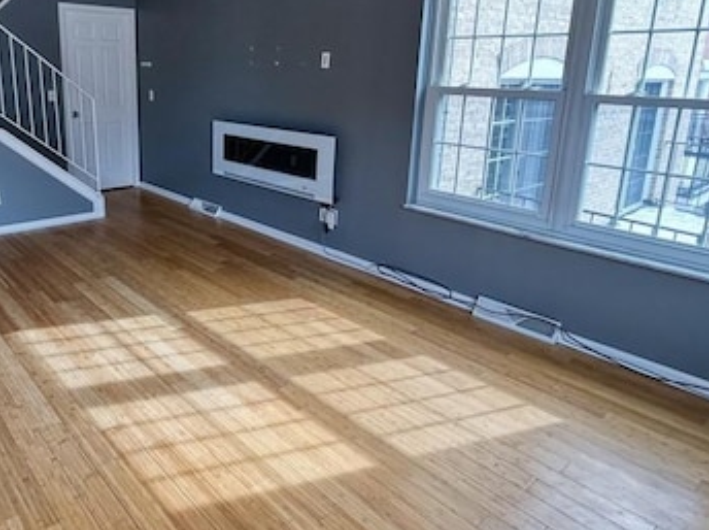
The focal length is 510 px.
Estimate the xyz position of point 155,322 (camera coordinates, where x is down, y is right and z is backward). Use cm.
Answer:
(32, -113, -277)

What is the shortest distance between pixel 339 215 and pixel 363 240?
26cm

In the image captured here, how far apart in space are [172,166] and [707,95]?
4296 millimetres

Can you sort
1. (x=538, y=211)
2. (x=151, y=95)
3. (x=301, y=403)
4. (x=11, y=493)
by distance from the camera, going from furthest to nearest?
(x=151, y=95), (x=538, y=211), (x=301, y=403), (x=11, y=493)

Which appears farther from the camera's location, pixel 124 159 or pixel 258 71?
pixel 124 159

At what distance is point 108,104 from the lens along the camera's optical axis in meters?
5.01

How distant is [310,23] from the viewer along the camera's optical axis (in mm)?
3490

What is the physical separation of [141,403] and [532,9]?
2.72m

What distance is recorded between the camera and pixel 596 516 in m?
1.99

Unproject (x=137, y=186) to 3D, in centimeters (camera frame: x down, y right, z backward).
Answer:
(-90, -254, -552)

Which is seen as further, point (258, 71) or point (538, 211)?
point (258, 71)

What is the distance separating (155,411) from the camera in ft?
6.93

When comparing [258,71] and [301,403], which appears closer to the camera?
[301,403]

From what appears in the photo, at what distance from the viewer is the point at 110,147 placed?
17.0 feet

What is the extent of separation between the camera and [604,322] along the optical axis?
2.89m

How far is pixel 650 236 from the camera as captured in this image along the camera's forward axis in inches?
108

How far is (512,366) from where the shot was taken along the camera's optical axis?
9.13 ft

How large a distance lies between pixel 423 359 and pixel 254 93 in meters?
2.53

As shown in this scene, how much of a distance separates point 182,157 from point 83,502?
12.7 ft

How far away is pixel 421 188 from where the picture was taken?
338cm

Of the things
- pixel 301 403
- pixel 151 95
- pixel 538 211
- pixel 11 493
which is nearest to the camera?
pixel 11 493

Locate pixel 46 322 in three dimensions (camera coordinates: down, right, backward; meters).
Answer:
(0.32, -1.70, -2.61)

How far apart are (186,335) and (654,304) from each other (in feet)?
7.27
